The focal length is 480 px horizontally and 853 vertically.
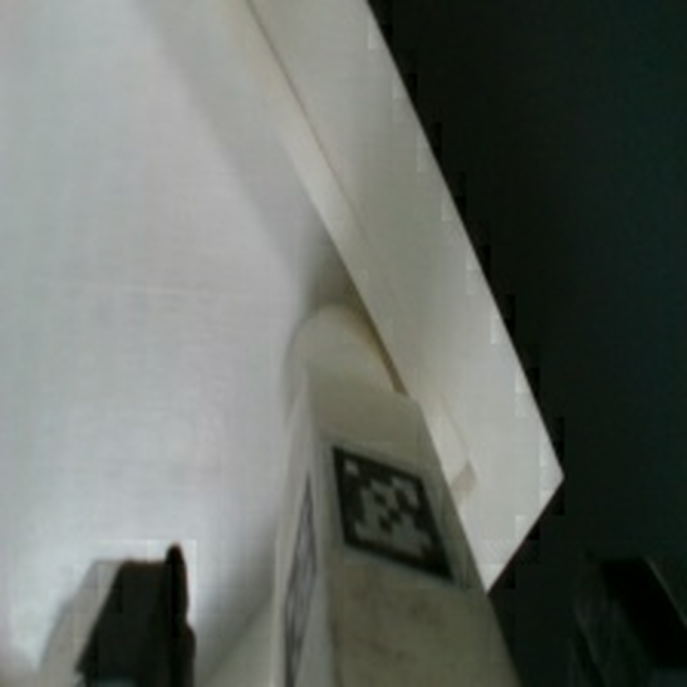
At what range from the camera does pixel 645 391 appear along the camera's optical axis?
0.18m

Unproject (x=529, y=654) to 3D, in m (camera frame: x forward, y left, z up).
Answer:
(0.192, -0.071, -0.070)

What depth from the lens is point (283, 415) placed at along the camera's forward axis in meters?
0.16

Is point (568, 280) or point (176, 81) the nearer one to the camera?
point (176, 81)

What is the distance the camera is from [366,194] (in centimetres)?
12.1

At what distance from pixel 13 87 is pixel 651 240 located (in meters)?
0.20

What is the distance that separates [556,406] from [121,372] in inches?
5.75

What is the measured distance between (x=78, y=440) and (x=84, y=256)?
0.03 metres

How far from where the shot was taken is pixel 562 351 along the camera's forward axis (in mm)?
171

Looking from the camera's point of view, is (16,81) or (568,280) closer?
(16,81)

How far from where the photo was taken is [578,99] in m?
0.16

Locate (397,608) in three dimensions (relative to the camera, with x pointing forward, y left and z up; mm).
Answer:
(72, -7, -23)

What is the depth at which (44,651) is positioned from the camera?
0.517ft

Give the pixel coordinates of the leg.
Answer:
[384, 492]

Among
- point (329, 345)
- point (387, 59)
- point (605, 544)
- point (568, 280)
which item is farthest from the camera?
point (605, 544)

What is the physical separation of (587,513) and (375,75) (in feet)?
0.43

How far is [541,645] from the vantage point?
0.19 meters

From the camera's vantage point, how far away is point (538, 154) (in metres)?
0.16
